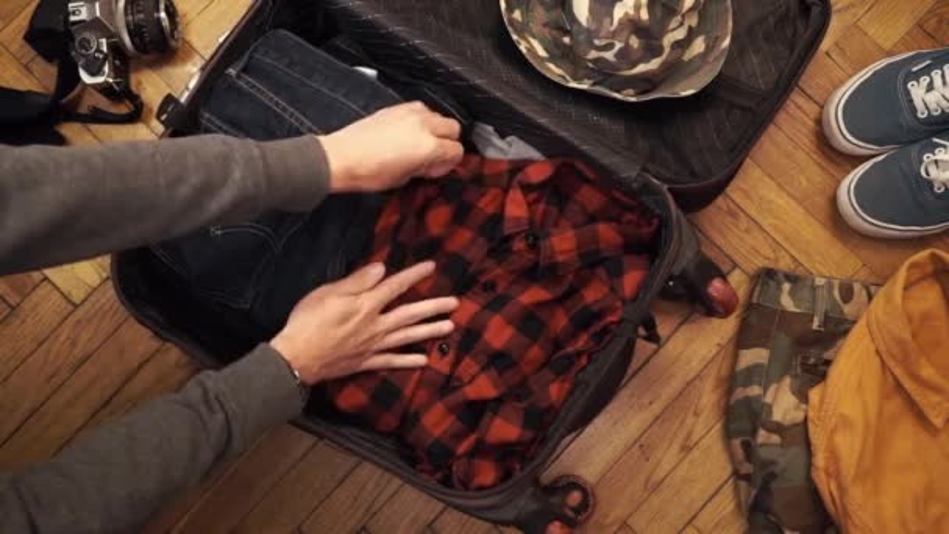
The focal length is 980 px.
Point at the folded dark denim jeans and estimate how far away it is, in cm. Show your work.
Pixel: (281, 238)
Endpoints: (253, 328), (306, 44)
Size in pixels = sqrt((306 - 253)**2 + (328 - 44)**2) = 289 px
True size ~ 30.0 cm
Distance from the camera = focal length * true size / size in pixels = 980 * 30.0 / 289 = 101.7 cm
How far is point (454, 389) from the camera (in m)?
1.003
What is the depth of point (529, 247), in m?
1.026
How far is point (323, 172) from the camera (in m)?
0.855
